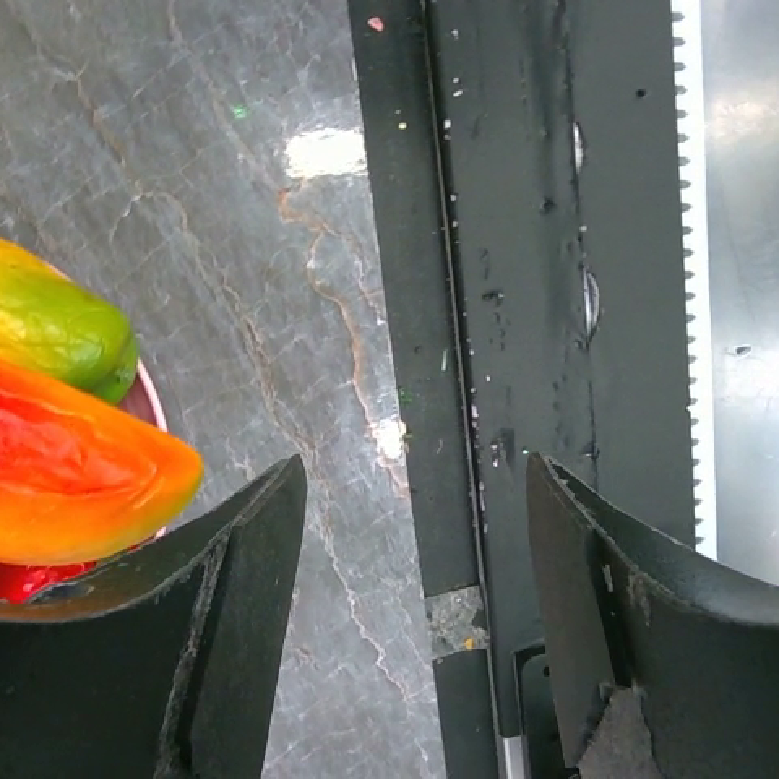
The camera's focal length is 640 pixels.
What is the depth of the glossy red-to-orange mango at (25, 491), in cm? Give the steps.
Actual size ≈ 5.3 cm
Opposite edges: (7, 561), (54, 381)
Apparent size = sqrt((54 - 7)^2 + (561 - 381)^2) = 186 px
Distance from the camera = focal length * actual size / apparent size = 640 * 5.3 / 186 = 18.2 cm
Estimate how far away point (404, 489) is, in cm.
31.3
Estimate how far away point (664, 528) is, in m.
0.34
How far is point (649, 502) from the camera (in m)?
0.33
